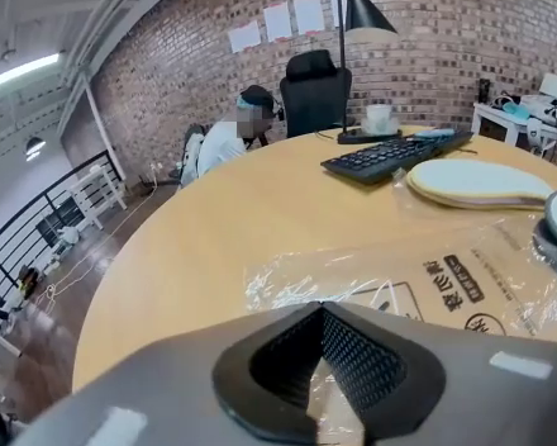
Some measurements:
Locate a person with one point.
(x=232, y=137)
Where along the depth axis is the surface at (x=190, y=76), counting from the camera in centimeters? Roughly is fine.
177 cm
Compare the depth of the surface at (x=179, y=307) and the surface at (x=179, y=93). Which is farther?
The surface at (x=179, y=93)
